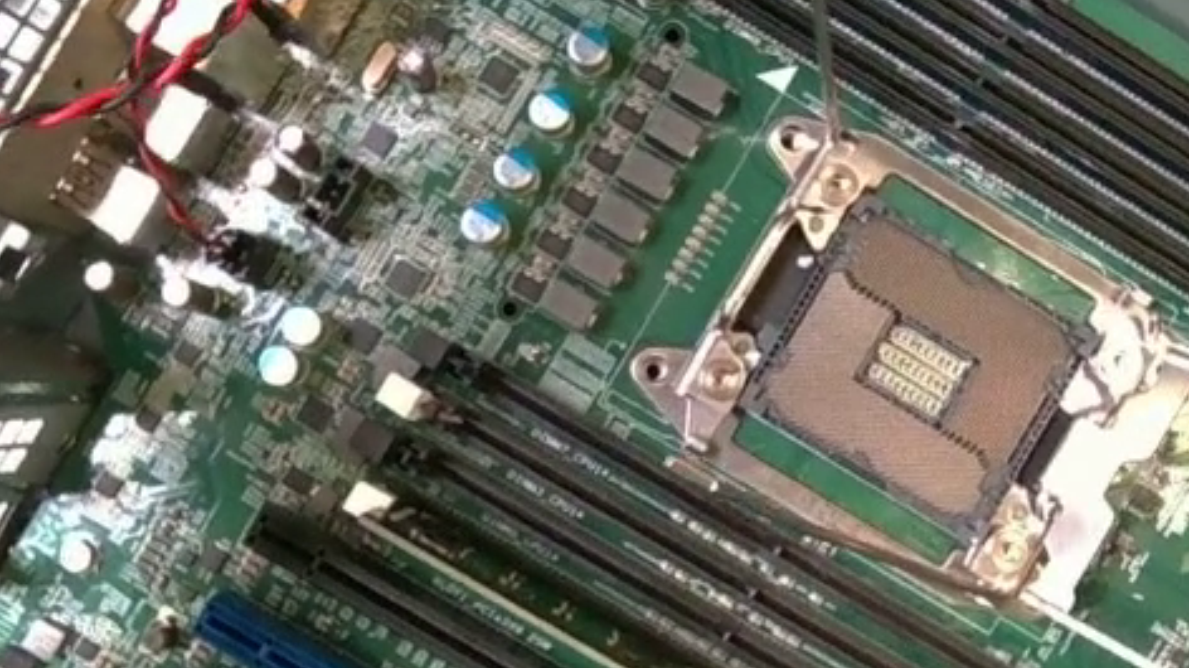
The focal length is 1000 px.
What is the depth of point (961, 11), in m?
0.205
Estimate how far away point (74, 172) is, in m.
0.186
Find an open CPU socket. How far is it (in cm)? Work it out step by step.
Pixel: (918, 364)
Endpoints: (826, 531), (1006, 213)
Size in pixels = √((1006 − 826)² + (531 − 213)²) = 365 px
True size ≈ 7.8 cm
Depth = focal length × true size ÷ size in pixels = 1000 × 7.8 ÷ 365 = 21.4 cm
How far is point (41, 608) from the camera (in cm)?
20.3
